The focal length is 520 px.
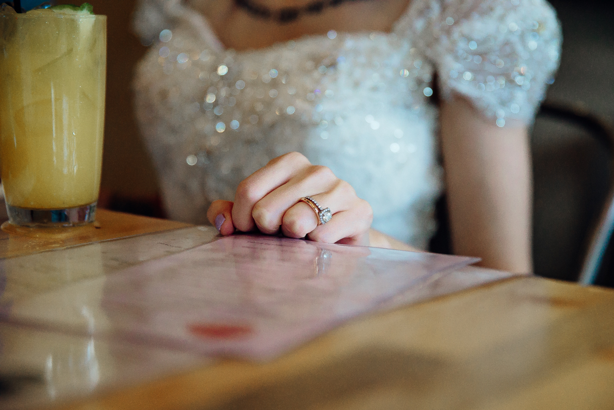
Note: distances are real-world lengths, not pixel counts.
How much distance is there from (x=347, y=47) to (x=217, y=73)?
229 mm

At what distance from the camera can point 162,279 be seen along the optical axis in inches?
9.6

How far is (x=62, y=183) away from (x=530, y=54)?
65 cm

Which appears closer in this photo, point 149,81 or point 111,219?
point 111,219

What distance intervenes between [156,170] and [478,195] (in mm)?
627

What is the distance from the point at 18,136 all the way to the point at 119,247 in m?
0.14

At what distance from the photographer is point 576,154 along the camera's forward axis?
78cm

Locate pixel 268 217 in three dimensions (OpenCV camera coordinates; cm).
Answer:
(-3, 1, 36)

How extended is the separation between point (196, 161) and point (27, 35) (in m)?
0.52

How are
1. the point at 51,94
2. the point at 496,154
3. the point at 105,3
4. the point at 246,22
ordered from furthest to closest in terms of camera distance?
the point at 105,3 > the point at 246,22 > the point at 496,154 > the point at 51,94

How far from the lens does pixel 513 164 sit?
0.77m

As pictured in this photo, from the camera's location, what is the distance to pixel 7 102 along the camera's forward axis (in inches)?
15.2

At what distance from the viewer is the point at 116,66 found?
195 centimetres

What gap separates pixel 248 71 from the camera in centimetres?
82

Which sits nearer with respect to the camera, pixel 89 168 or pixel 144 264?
pixel 144 264

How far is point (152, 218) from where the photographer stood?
0.45 m

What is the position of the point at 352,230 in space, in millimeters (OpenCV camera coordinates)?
(35, 19, 398)

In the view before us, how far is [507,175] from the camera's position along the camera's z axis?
765 mm

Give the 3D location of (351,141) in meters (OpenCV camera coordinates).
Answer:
(0.07, -0.09, 0.78)

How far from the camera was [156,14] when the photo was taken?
3.38ft

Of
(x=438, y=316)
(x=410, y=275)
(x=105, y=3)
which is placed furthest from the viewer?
(x=105, y=3)

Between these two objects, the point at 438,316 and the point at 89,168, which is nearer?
the point at 438,316

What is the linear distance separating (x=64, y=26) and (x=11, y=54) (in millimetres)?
43
